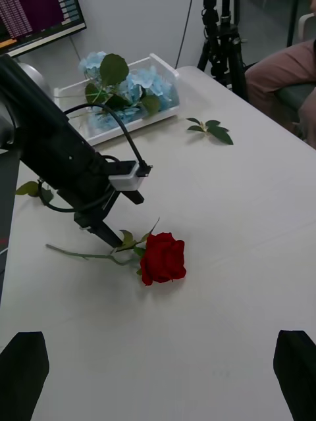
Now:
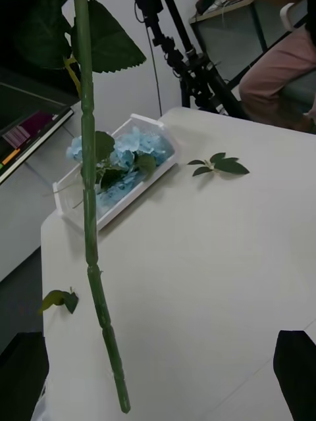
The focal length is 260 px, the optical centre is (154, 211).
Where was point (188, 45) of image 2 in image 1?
[226, 11]
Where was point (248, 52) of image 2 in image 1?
[273, 44]
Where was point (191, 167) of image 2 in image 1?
[188, 123]
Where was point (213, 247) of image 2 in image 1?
[184, 189]
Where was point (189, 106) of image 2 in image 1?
[203, 70]
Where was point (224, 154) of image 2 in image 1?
[218, 122]
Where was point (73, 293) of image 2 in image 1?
[49, 190]
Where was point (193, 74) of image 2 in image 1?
[219, 42]
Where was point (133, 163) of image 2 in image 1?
[139, 100]
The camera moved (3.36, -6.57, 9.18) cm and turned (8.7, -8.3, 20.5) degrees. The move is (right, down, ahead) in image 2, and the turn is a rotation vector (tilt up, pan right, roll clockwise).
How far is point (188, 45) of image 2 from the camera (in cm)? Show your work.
Same point in image 1: (226, 11)
Lens distortion: small
Corrected for the turn = (226, 11) rotated by (-8.7, 8.3, -20.5) degrees = (194, 45)
Parallax in x = 194 - 188 = 6 px, too small to triangulate
Depth by eye ≈ 102.1 cm
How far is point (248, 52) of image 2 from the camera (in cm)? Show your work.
Same point in image 1: (273, 44)
Lens distortion: small
Corrected for the turn = (273, 44) rotated by (-8.7, 8.3, -20.5) degrees = (248, 51)
Parallax in y = 51 - 52 = -1 px, too small to triangulate
Depth by eye ≈ 214.8 cm
